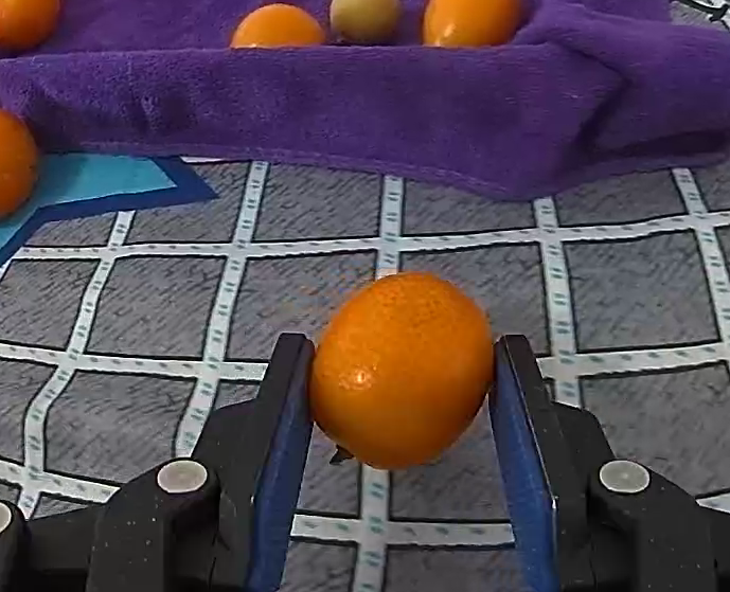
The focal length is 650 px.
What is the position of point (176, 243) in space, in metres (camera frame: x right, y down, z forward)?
(-0.055, -0.014, 0.186)

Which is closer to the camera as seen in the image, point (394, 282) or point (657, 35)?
point (394, 282)

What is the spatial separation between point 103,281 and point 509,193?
11.9cm

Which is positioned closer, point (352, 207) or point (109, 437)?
point (109, 437)

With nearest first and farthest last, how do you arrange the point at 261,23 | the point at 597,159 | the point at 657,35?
the point at 657,35, the point at 597,159, the point at 261,23

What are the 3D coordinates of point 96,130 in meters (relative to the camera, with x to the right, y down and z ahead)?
(-0.092, -0.053, 0.205)

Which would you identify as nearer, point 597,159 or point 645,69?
point 645,69

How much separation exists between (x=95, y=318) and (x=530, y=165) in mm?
127

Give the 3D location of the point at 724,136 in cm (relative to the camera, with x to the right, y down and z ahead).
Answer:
(10.5, -4.4, 16.6)

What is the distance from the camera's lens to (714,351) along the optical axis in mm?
139

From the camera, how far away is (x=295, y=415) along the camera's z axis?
0.328 feet

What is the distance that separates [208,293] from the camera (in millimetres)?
173

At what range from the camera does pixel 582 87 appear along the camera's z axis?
0.15 metres

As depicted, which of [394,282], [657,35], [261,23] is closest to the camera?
[394,282]

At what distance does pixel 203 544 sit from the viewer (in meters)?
0.08

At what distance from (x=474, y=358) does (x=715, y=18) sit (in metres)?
0.18

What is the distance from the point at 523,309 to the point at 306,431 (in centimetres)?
7.1

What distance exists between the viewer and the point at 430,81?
16.4cm

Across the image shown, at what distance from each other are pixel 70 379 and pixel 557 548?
13.4 cm

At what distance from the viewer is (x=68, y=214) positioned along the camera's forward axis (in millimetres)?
201

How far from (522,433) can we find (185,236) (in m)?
0.13

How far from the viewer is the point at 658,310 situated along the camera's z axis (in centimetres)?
14.7

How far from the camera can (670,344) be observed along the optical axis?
0.14m
